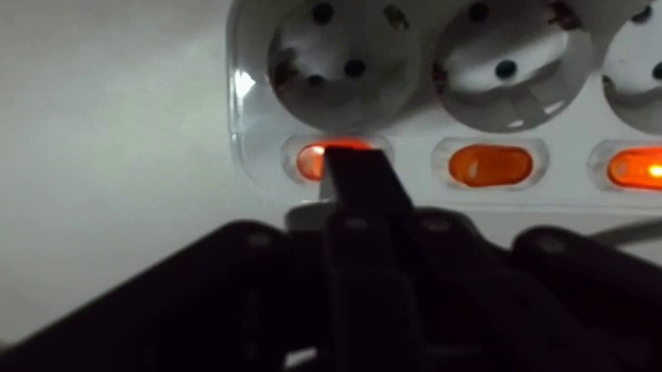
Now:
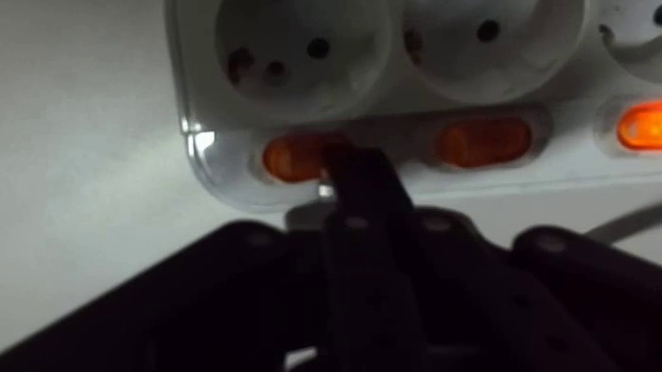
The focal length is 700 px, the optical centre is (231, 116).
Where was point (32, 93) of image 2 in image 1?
[95, 72]
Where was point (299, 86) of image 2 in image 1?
[333, 98]
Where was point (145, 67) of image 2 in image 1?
[197, 60]
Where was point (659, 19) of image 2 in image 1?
[657, 74]
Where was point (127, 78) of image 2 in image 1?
[180, 68]
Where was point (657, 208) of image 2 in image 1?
[635, 229]
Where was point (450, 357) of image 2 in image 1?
on the gripper
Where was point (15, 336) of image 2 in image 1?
[54, 277]
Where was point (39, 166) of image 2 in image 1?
[93, 135]
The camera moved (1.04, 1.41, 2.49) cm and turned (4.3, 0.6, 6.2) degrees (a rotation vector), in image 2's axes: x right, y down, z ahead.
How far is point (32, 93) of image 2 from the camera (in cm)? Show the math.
Match in image 1: (95, 72)
Lens distortion: small
Without the rotation = (95, 72) rotated by (-4.3, -0.6, -6.2) degrees = (86, 140)
Parallax in x = 86 - 32 = 54 px
Pixels from centre = 86 - 231 = -145 px
Depth = (focal length * move right - pixels from centre * move ahead) / parallax = (700 * 1.04 - (-145) * 2.49) / 54 = (728 - (-361.05)) / 54 = 1089.05 / 54 = 20.2 cm
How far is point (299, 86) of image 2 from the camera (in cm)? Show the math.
Match in image 1: (333, 98)
Lens distortion: small
Without the rotation = (333, 98) rotated by (-4.3, -0.6, -6.2) degrees = (326, 140)
Parallax in y = 140 - 86 = 54 px
Pixels from centre = 140 - 116 = 24 px
Depth = (focal length * move down - pixels from centre * move ahead) / parallax = (700 * 1.41 - 24 * 2.49) / 54 = (987 - 59.76) / 54 = 927.24 / 54 = 17.2 cm
